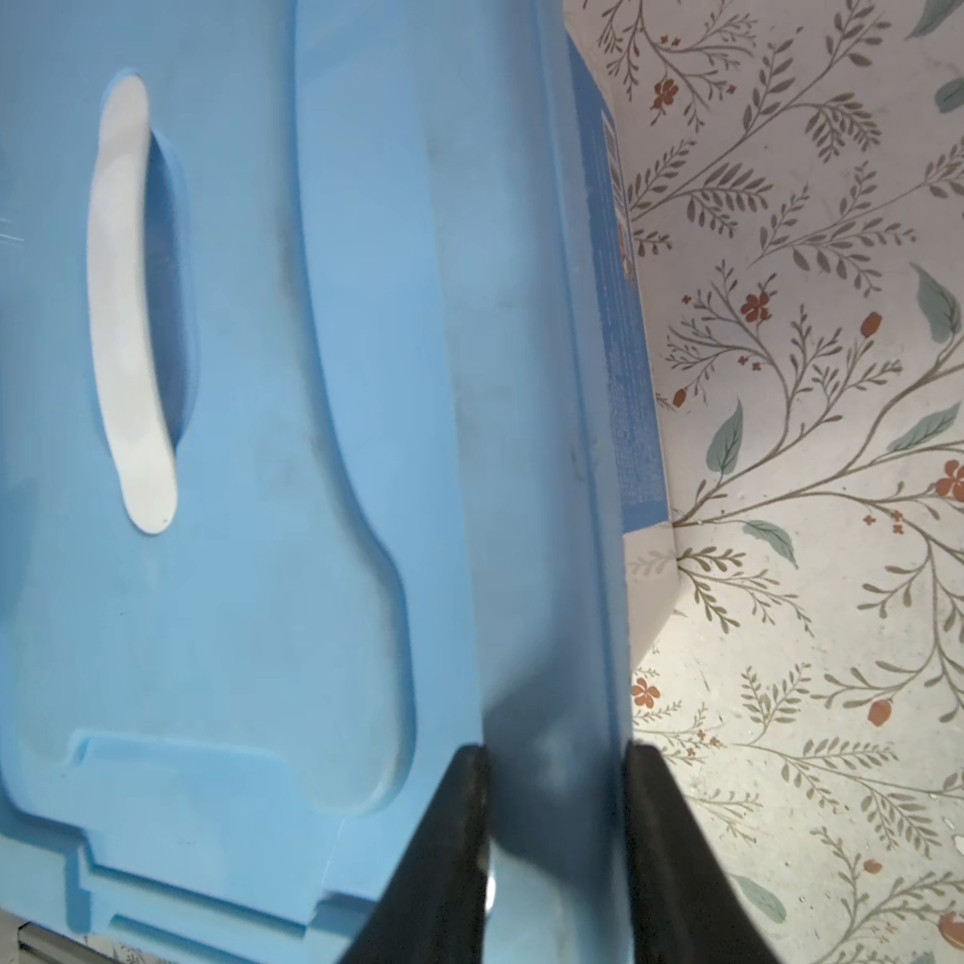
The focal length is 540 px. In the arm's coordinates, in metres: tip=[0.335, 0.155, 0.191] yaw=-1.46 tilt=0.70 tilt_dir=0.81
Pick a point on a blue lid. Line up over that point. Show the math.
Blue lid: at (223, 688)
Going straight down, the gripper lands at: (552, 776)
Offset right in the picture ≈ -0.088 m
Offset up in the picture ≈ 0.003 m
Picture right, in the arm's axes = (cos(yaw), sin(yaw)) = (cos(-1.46), sin(-1.46)) = (0.111, -0.994)
Picture up, in the arm's axes = (-sin(yaw), cos(yaw)) = (0.994, 0.111)
Move = offset right · picture right + offset up · picture up = -0.088 · (0.111, -0.994) + 0.003 · (0.994, 0.111) = (-0.007, 0.088) m
Target = tip + move = (0.335, 0.155) + (-0.007, 0.088) = (0.328, 0.243) m
Distance to move = √((-0.007)² + 0.088²) = 0.088 m
Lined up already (within 0.02 m)? 0.088 ≥ 0.02, so no
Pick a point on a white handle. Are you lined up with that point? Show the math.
White handle: at (116, 212)
Going straight down, the gripper lands at: (552, 776)
Offset right in the picture ≈ -0.122 m
Offset up in the picture ≈ 0.116 m
Picture right, in the arm's axes = (cos(yaw), sin(yaw)) = (cos(-1.46), sin(-1.46)) = (0.111, -0.994)
Picture up, in the arm's axes = (-sin(yaw), cos(yaw)) = (0.994, 0.111)
Move = offset right · picture right + offset up · picture up = -0.122 · (0.111, -0.994) + 0.116 · (0.994, 0.111) = (0.102, 0.134) m
Target = tip + move = (0.335, 0.155) + (0.102, 0.134) = (0.437, 0.289) m
Distance to move = √(0.102² + 0.134²) = 0.168 m
Lined up (within 0.02 m)? 0.168 ≥ 0.02, so no
